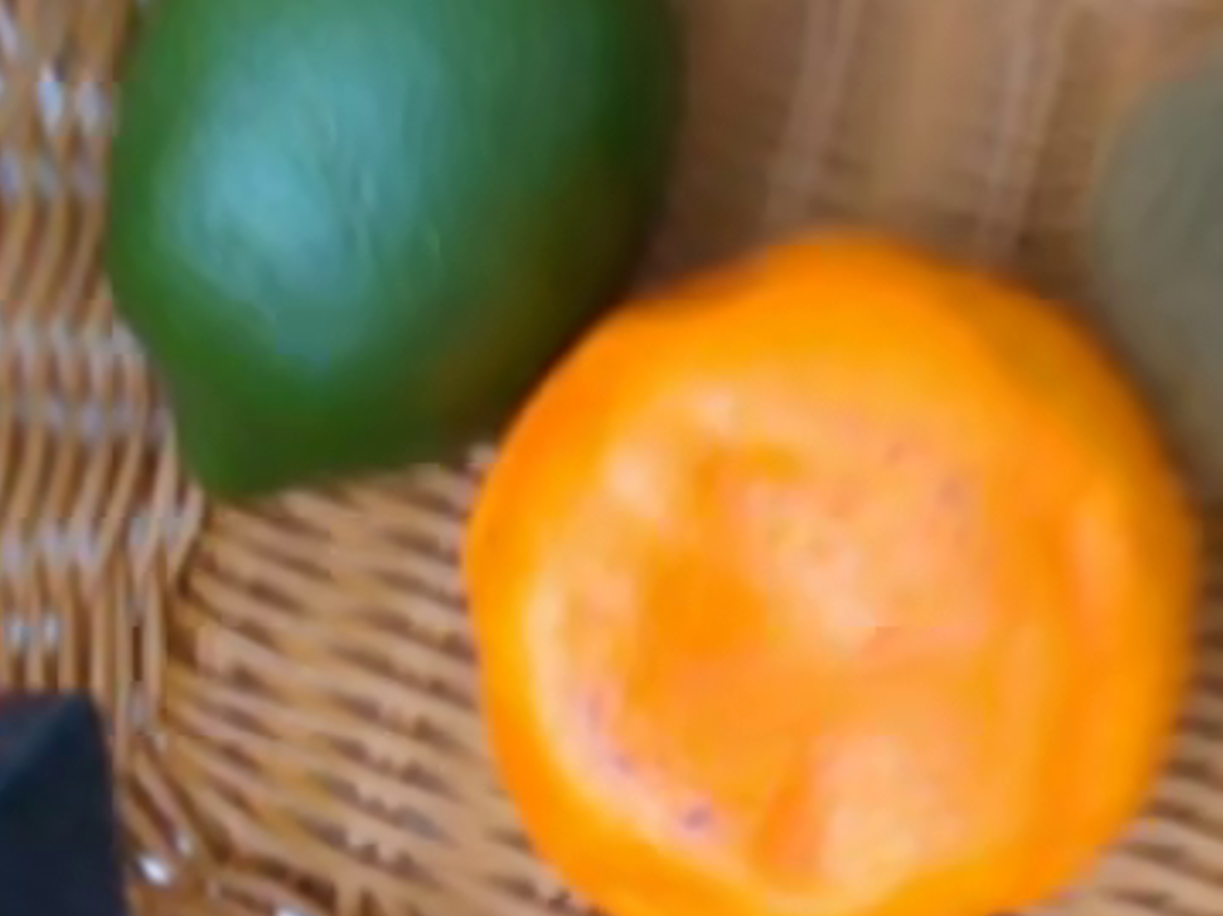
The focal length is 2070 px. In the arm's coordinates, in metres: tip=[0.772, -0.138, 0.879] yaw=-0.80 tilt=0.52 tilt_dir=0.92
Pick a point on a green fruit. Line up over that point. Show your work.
Green fruit: at (400, 124)
Going straight down, the gripper lands at: (853, 615)
Gap right in the image ≈ -0.047 m
Gap up in the image ≈ 0.056 m
Image right, in the arm's axes = (cos(yaw), sin(yaw)) = (cos(-0.80), sin(-0.80)) = (0.697, -0.717)
Image up, in the arm's axes = (-sin(yaw), cos(yaw)) = (0.717, 0.697)
Move = gap right · image right + gap up · image up = -0.047 · (0.697, -0.717) + 0.056 · (0.717, 0.697) = (0.007, 0.073) m
Target = tip + move = (0.772, -0.138) + (0.007, 0.073) = (0.779, -0.065) m
Length of the move = √(0.007² + 0.073²) = 0.073 m
Lined up to begin with (within 0.02 m)? 0.073 ≥ 0.02, so no
